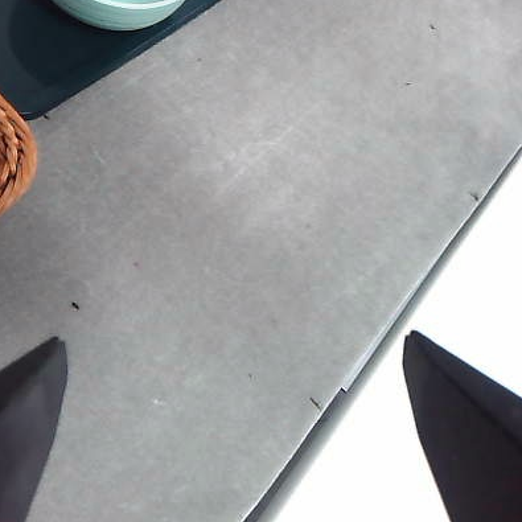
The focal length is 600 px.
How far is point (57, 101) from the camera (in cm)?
38.4
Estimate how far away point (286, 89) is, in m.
0.454
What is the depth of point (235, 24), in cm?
46.1
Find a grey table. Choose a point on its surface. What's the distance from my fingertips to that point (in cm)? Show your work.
Where the fingertips would meet: at (242, 351), depth ≈ 12.3 cm
Grey table: at (305, 179), depth ≈ 43.1 cm
Forward = object depth - fingertip depth = 43.1 - 12.3 = 30.8 cm
Right of the fingertips ≈ 4.8 cm
Down from the fingertips ≈ -5.0 cm
Distance = √(forward² + right² + down²) = √(30.8² + 4.8² + (-5.0)²) = 31.6 cm
